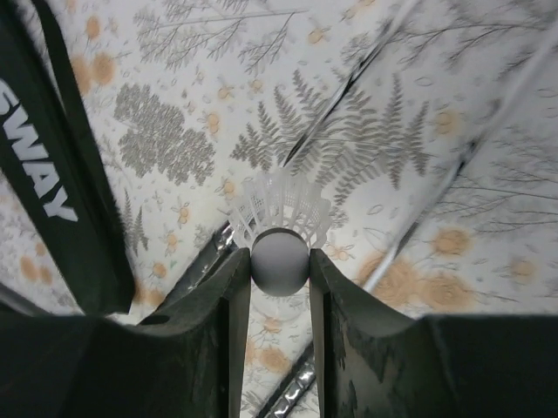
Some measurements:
Which lies at the greater depth: the point at 317,401 or the point at 408,225? the point at 317,401
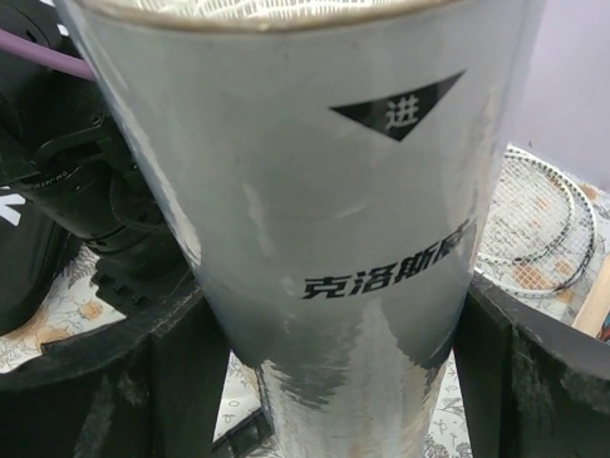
Which lies at the greater depth: the point at 48,222 or the point at 220,158? the point at 48,222
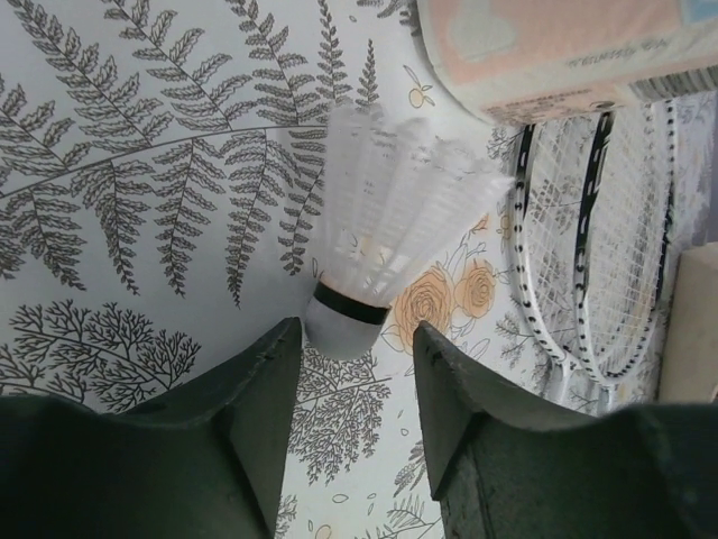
Which lies at the greater depth: the point at 39,53 or the point at 591,362? the point at 591,362
